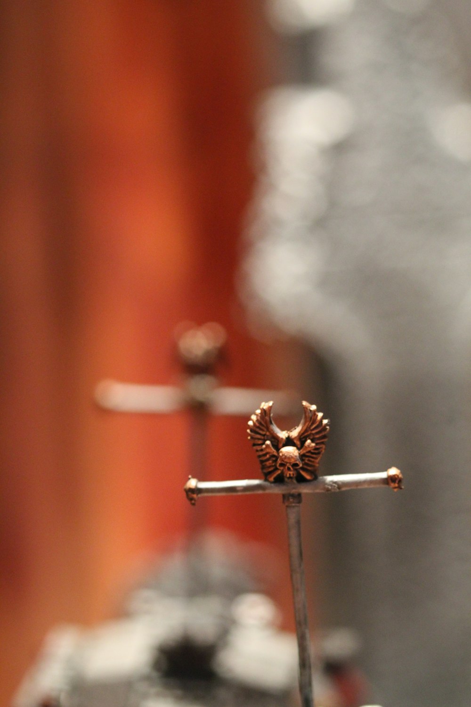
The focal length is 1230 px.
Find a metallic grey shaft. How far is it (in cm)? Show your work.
Location: (301, 488)
Endpoints: (185, 490), (401, 479)
Size in the image = √((401 - 185)² + (490 - 479)²) = 216 px
Real size ≈ 2.8 cm
Depth = focal length × real size / size in the image = 1230 × 2.8 / 216 = 15.9 cm
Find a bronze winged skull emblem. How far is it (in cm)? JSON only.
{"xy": [288, 444], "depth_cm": 16.2}
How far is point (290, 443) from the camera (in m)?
0.162
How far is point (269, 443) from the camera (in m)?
0.161
